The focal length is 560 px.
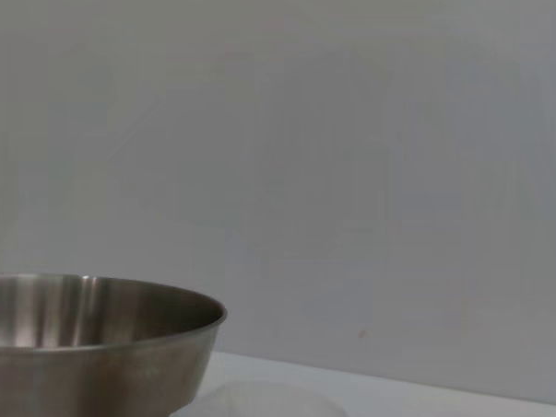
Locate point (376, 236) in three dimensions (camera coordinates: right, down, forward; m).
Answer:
(0.095, 0.027, 0.536)

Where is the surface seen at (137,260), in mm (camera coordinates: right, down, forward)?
(-152, 56, 611)

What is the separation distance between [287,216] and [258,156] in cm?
6.8

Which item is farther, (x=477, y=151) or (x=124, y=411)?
(x=477, y=151)

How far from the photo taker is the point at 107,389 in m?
0.28

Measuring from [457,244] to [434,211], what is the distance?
0.04 metres

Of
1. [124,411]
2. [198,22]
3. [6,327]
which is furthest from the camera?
[198,22]

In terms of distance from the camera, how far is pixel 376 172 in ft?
1.75

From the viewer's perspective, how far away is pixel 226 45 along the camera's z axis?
566mm

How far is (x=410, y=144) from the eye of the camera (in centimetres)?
52.1

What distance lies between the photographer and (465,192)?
1.677 ft

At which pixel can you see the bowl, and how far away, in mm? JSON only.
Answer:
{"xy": [91, 348], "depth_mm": 267}

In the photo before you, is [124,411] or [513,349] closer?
[124,411]

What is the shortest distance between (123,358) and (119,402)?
2.5 centimetres

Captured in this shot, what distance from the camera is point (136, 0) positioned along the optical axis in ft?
1.94

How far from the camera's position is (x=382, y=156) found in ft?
1.74

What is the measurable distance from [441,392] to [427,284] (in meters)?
0.10

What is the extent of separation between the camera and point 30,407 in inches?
10.37
